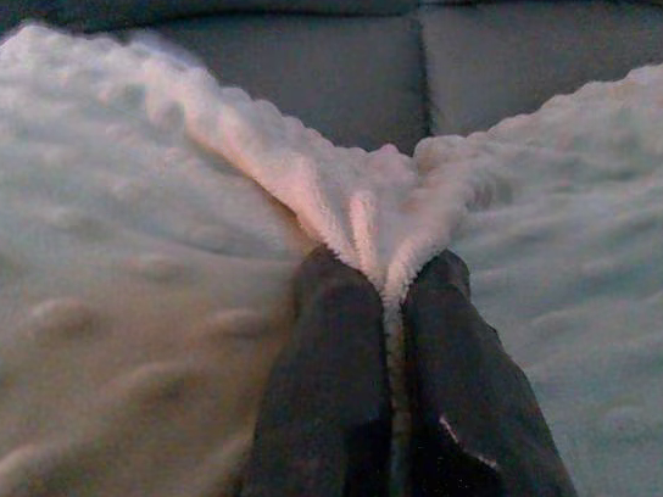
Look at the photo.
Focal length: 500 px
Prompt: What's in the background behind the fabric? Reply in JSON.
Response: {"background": "dark, smooth padded surface with a seam"}

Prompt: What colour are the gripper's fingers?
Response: The gripper's fingers are black.

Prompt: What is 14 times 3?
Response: 14 times 3 is 42.

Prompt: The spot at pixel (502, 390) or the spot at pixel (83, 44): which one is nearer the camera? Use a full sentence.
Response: Of the two, the spot at pixel (502, 390) and the spot at pixel (83, 44), the one nearest the camera is the spot at pixel (502, 390).

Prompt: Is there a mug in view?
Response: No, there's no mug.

